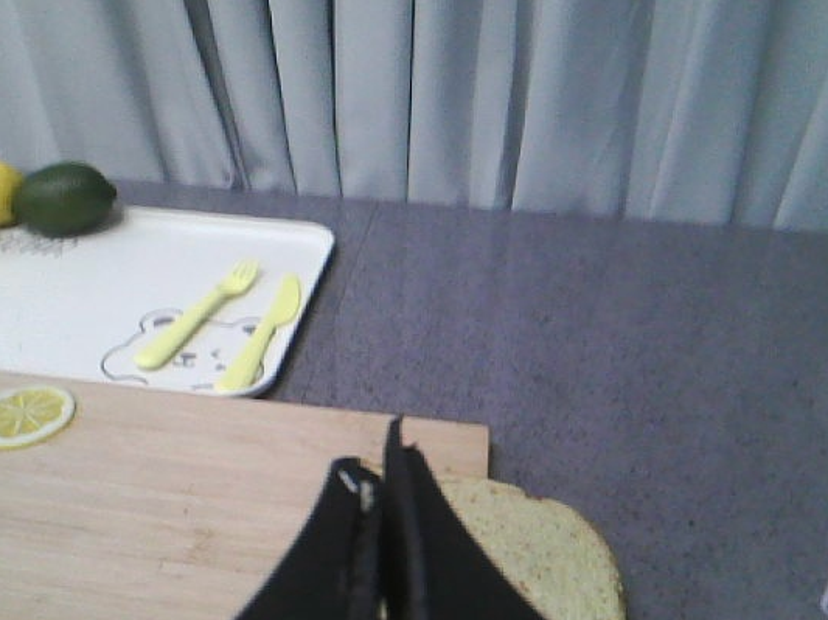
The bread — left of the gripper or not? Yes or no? No
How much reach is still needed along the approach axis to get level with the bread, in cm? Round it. 21 centimeters
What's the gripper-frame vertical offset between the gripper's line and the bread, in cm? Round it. Down: 17 centimeters
